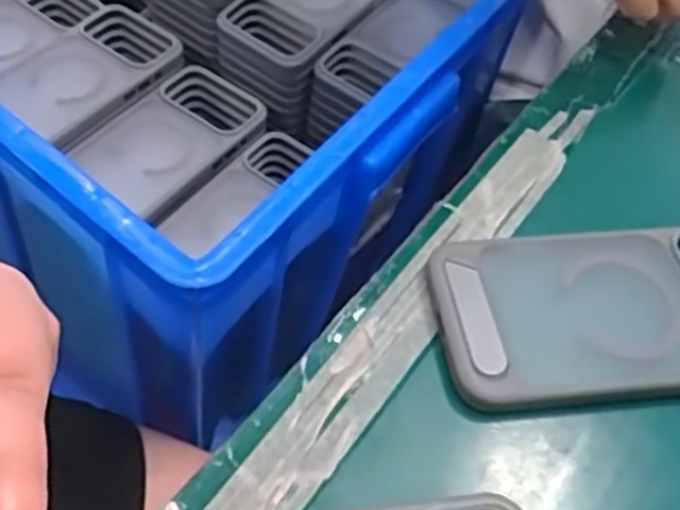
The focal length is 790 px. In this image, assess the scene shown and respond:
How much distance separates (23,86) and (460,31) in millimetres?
310

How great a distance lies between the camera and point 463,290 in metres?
0.369

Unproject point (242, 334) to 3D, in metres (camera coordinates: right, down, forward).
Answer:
(-0.063, 0.050, 0.514)

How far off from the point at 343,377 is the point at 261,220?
0.099 metres

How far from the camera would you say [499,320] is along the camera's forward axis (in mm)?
358

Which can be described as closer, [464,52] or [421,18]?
[464,52]

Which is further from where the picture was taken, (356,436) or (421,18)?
(421,18)

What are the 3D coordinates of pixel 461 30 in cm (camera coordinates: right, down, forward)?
(8.1, -15.1, 51.8)

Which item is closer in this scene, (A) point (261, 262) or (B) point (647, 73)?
(A) point (261, 262)

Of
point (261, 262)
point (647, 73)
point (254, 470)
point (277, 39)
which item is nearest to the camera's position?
point (254, 470)

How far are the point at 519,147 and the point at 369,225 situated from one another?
190 millimetres

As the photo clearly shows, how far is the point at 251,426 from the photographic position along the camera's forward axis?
33.3 centimetres

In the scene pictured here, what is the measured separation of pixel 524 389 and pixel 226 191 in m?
0.270

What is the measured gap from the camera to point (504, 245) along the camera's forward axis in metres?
0.386

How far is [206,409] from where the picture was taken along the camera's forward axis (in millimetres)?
527

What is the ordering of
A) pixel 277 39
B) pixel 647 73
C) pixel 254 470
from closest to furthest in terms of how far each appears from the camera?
pixel 254 470
pixel 647 73
pixel 277 39

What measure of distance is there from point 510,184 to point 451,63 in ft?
0.430

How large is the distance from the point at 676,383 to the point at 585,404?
4.1 centimetres

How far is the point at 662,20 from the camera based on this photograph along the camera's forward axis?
488 millimetres

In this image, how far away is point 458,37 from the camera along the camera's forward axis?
51.5cm

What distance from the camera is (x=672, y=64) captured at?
0.501 metres

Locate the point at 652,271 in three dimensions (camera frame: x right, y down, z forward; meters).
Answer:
(0.144, 0.006, 0.376)

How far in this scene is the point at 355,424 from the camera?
33.8cm
